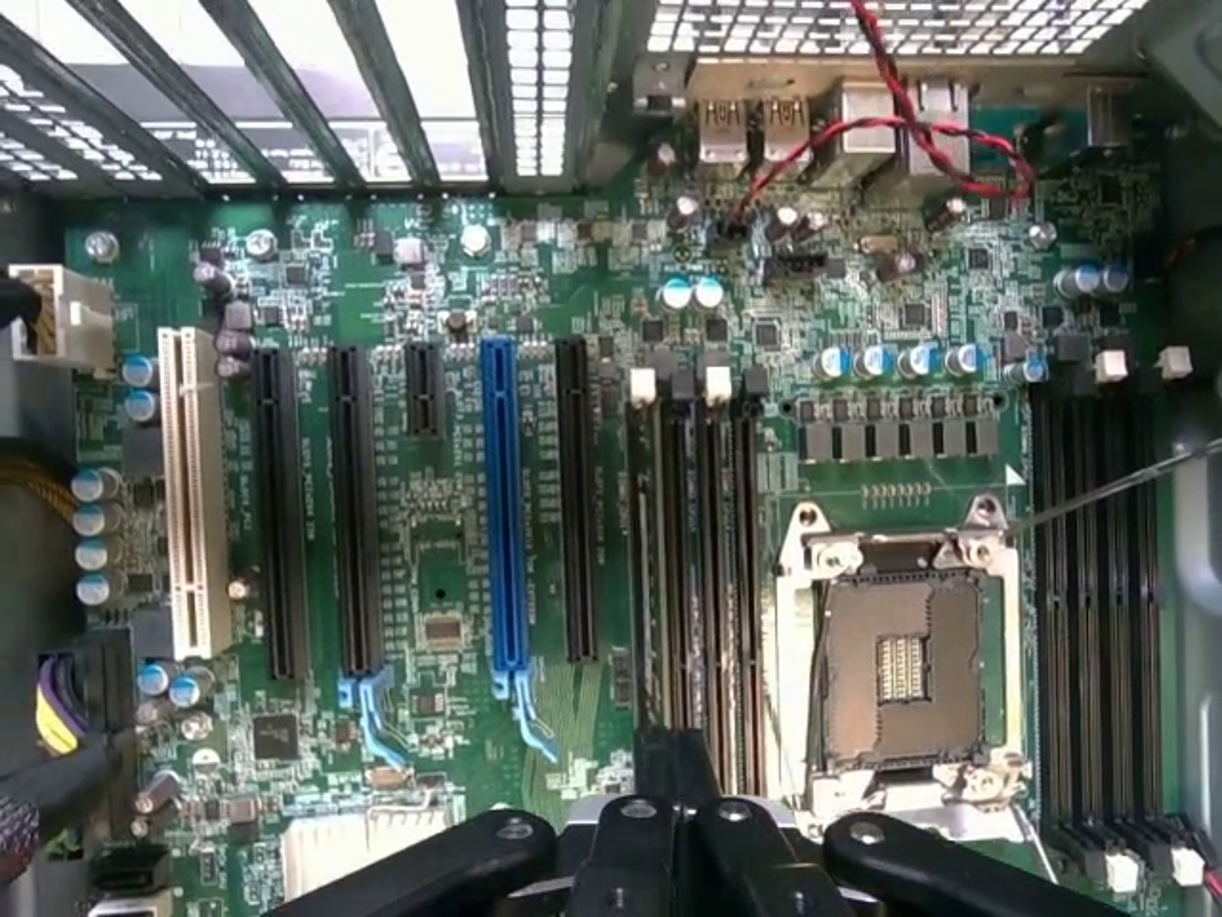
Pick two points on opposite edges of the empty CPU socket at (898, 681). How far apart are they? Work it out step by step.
Physical size ≈ 5.7 cm
Edges: (897, 578), (900, 767)
Size in pixels = sqrt((900 - 897)^2 + (767 - 578)^2) = 189 px
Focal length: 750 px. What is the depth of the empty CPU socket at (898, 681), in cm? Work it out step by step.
Distance from the camera = focal length * physical size / size in pixels = 750 * 5.7 / 189 = 22.6 cm
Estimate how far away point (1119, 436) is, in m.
0.227
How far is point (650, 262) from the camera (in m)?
0.217
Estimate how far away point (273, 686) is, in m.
0.209
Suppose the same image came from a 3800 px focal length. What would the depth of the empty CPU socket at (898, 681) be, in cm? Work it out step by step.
Distance from the camera = focal length * physical size / size in pixels = 3800 * 5.7 / 189 = 114.6 cm
